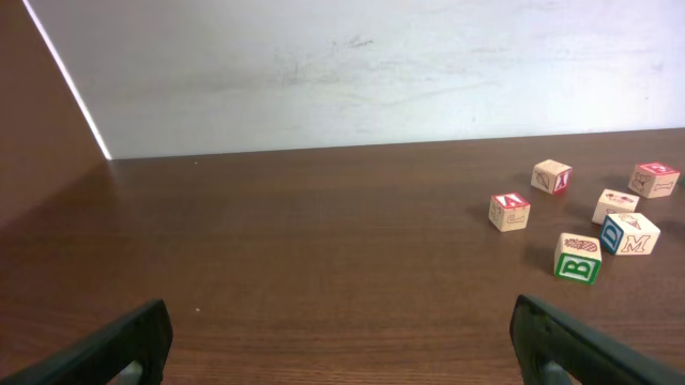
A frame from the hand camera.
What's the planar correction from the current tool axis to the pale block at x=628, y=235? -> Move 26.6 cm to the right and 10.4 cm down.
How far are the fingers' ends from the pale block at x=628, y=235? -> That's about 34.9 cm.
